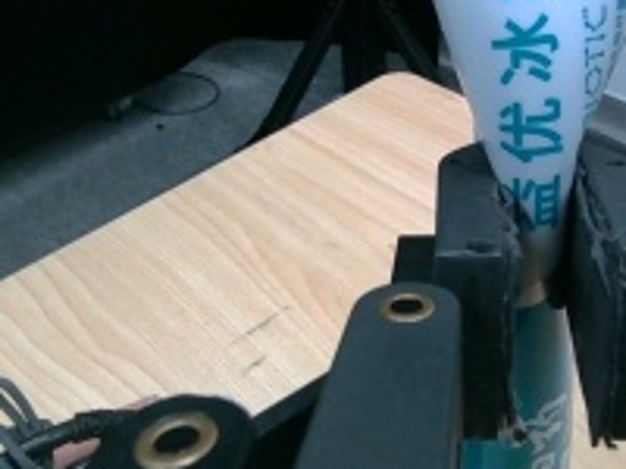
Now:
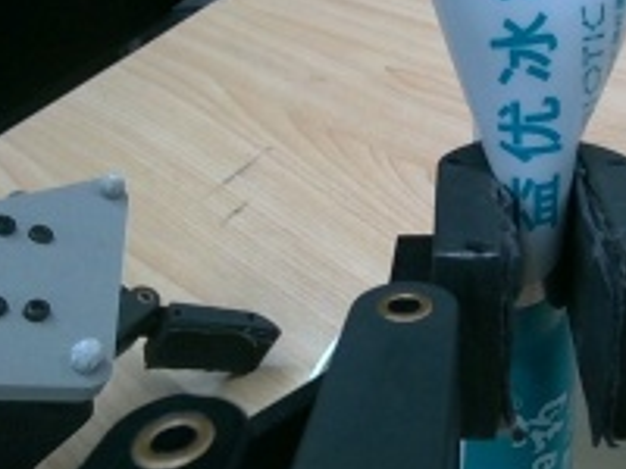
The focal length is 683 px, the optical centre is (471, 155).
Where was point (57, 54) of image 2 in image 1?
[50, 103]
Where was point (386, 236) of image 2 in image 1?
hidden
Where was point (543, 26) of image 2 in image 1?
moved
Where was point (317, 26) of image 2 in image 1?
[334, 191]
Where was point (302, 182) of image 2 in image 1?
[311, 345]
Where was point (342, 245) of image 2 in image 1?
hidden
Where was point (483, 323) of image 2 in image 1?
on the gripper
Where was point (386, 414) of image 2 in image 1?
on the gripper
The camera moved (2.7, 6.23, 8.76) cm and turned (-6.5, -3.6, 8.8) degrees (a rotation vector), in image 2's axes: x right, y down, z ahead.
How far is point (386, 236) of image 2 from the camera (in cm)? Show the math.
In image 1: hidden, so can't triangulate
Depth ≈ 29.0 cm
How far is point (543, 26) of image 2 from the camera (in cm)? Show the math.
In image 1: it moved, so can't triangulate
Depth ≈ 7.8 cm
